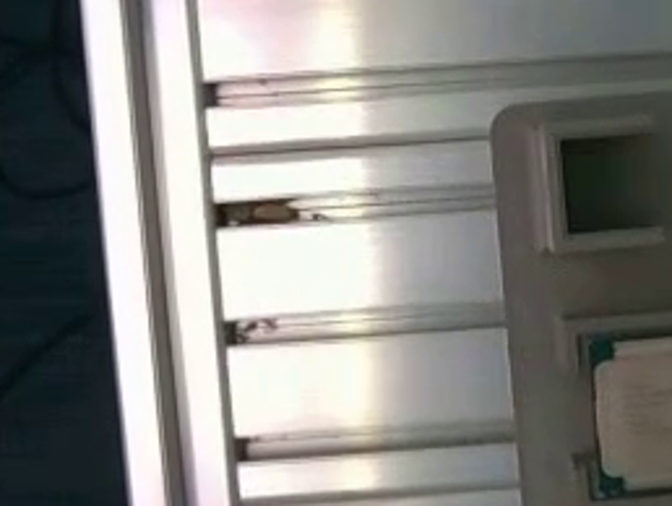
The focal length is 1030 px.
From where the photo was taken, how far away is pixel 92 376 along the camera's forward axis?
122.9cm

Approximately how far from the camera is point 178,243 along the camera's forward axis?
0.354 metres

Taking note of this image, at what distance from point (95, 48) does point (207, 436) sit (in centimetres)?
13.3

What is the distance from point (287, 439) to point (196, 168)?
0.096 meters

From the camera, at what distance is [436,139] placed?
34.2 centimetres

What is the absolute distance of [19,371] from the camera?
124.0cm

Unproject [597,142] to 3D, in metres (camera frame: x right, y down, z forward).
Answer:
(0.085, -0.036, 0.328)

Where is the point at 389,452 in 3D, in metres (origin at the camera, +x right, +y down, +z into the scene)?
(0.019, 0.067, 0.351)

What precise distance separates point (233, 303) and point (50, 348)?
92.8cm

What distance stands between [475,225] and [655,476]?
10.0 centimetres

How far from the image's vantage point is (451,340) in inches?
13.55

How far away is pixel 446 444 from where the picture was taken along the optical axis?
349 millimetres

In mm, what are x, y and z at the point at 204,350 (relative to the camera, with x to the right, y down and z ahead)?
(-42, 33, 355)

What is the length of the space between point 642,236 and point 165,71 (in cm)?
16.4

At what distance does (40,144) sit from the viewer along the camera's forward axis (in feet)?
3.980

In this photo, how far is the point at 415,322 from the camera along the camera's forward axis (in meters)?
0.347

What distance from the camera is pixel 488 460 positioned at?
346mm

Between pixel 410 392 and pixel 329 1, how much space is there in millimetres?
132
